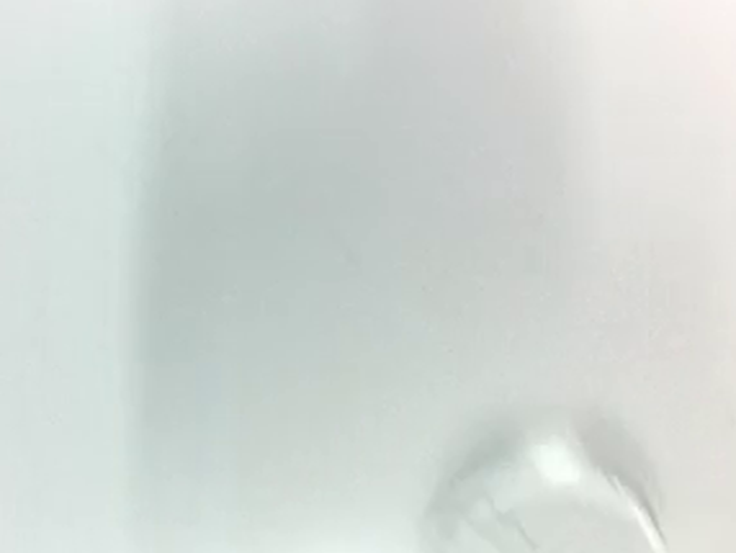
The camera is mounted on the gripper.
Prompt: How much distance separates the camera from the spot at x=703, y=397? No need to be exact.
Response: 22 cm

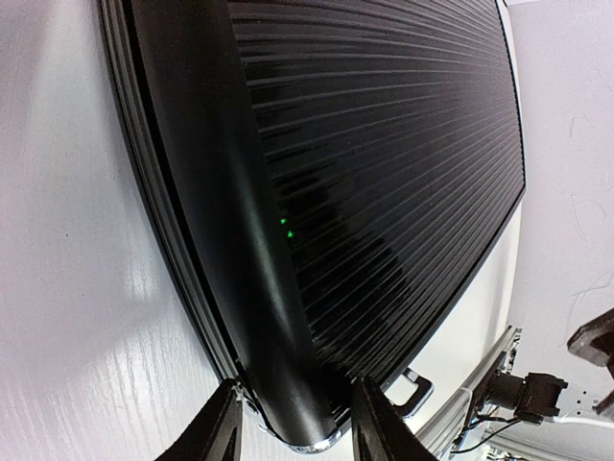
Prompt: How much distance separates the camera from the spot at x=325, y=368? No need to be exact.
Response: 9 cm

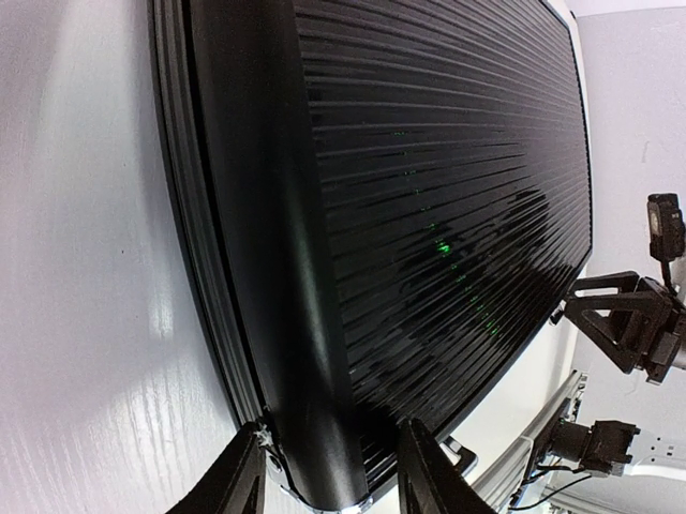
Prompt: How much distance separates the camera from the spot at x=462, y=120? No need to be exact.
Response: 11 cm

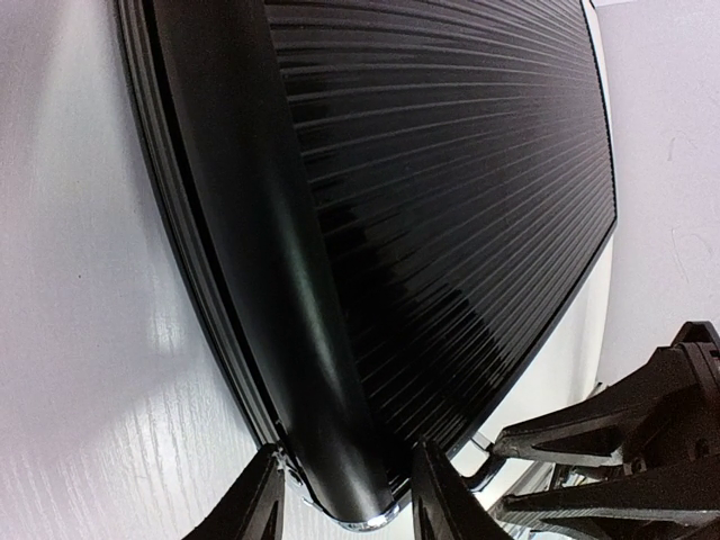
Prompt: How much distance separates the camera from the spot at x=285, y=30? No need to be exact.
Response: 7 cm

